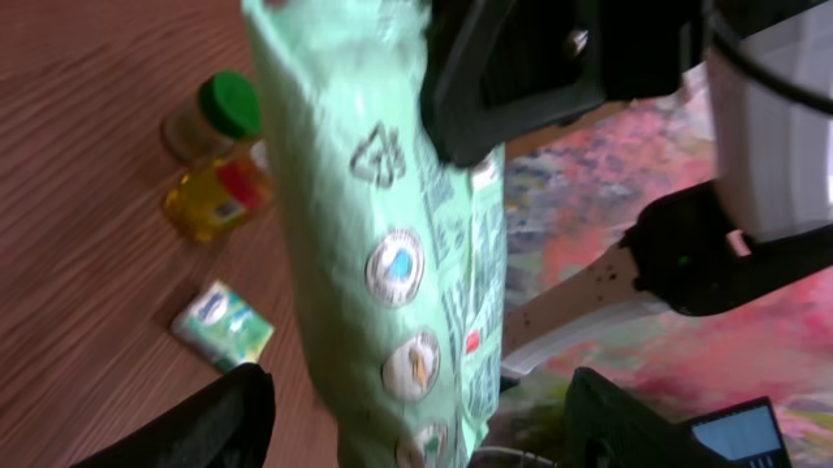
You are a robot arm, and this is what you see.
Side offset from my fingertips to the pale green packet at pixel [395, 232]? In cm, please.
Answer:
0.3 left
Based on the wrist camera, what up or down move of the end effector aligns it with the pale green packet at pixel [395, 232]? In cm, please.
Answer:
4.3 up
